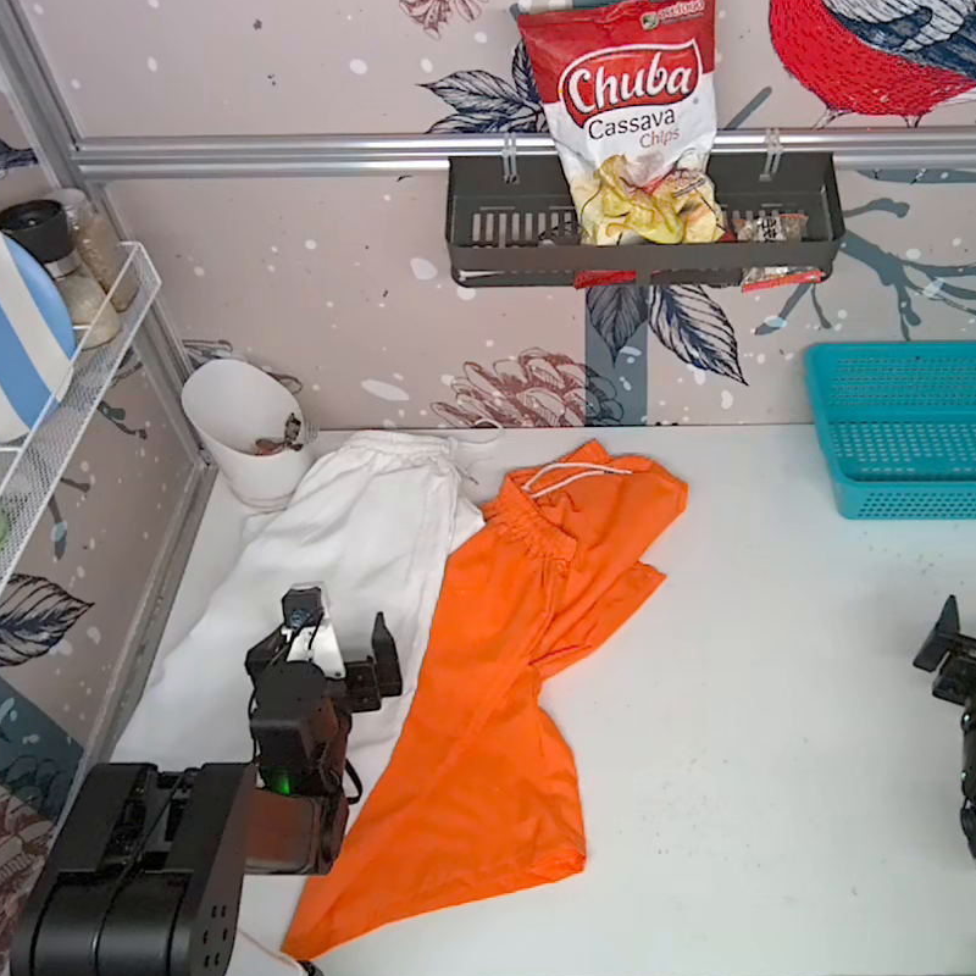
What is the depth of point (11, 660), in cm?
88.5
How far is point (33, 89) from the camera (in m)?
0.875
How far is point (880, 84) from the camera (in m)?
0.937
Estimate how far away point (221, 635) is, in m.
0.969
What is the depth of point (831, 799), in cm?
91.0
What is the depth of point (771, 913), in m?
0.840
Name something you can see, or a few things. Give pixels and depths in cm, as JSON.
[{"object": "teal plastic basket", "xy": [909, 431], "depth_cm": 123.5}, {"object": "dark lid spice jar", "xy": [48, 227], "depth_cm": 80.4}, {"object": "small snack packet", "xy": [753, 226], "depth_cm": 92.4}, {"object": "red Chuba chips bag", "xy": [626, 87], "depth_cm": 81.0}, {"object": "white ceramic cup", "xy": [254, 428], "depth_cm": 116.5}]
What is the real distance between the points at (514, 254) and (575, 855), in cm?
61.3
